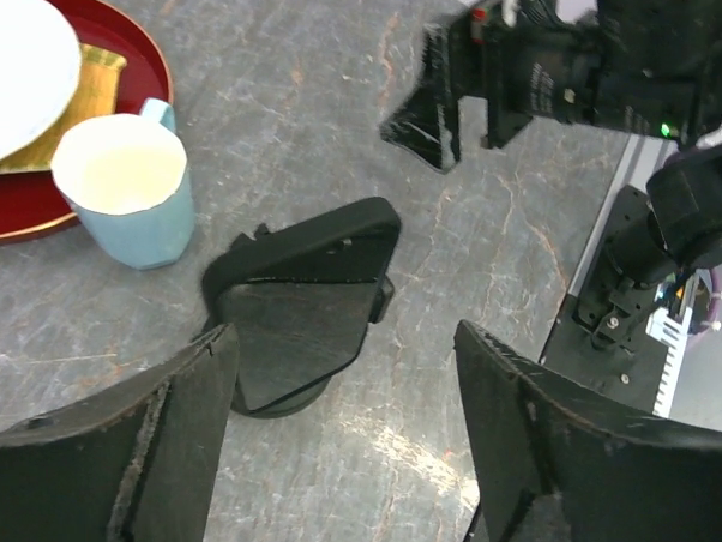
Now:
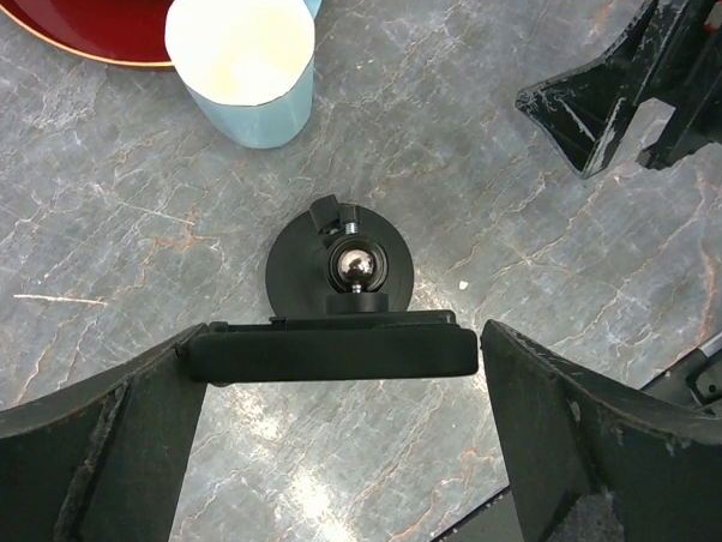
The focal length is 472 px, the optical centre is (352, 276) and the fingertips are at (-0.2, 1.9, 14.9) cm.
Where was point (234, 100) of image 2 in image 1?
[129, 209]
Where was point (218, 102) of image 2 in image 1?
[116, 214]
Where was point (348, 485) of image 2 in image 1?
[357, 539]
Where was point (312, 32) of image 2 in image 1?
[181, 148]
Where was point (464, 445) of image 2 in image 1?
[440, 450]
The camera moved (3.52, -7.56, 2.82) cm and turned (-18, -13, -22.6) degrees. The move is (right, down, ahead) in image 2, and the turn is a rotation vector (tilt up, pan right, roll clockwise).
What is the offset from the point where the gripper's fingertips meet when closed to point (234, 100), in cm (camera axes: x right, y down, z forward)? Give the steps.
In image 1: (129, 209)
Lens distortion: small
With the camera's turn undone = (129, 209) rotated by (18, 13, 22.6) degrees = (302, -8)
Shift in y = -8 - 100 = -108 px
Pixels from centre = -8 - 276 = -284 px
Depth = (focal length * move down - pixels from centre * move ahead) / shift = (472 * (-7.56) - (-284) * 2.82) / (-108) = (-3568.32 - (-800.88)) / (-108) = -2767.44 / (-108) = 25.6 cm
Right of the camera = (x - centre x) * depth / focal length = (234 - 352) * 25.6 / 472 = -6.4 cm
Down from the camera = (y - centre y) * depth / focal length = (100 - 276) * 25.6 / 472 = -9.5 cm
Offset = (right, down, depth) - fingertips = (-6.4, -9.5, 25.6) - (-0.2, 1.9, 14.9) = (-6.2, -11.4, 10.7) cm
Would closing now pinch that exact spot? no
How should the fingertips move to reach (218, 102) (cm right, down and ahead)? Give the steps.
In image 1: (116, 214)
Lens distortion: small
With the camera's turn undone = (116, 214) rotated by (18, 13, 22.6) degrees = (289, -7)
Shift in y = -7 - 102 = -109 px
Pixels from centre = -7 - 276 = -283 px
Depth = (focal length * move down - pixels from centre * move ahead) / shift = (472 * (-7.56) - (-283) * 2.82) / (-109) = (-3568.32 - (-798.06)) / (-109) = -2770.26 / (-109) = 25.4 cm
Right of the camera = (x - centre x) * depth / focal length = (218 - 352) * 25.4 / 472 = -7.2 cm
Down from the camera = (y - centre y) * depth / focal length = (102 - 276) * 25.4 / 472 = -9.4 cm
Offset = (right, down, depth) - fingertips = (-7.2, -9.4, 25.4) - (-0.2, 1.9, 14.9) = (-7.0, -11.3, 10.5) cm
Would closing now pinch that exact spot? no
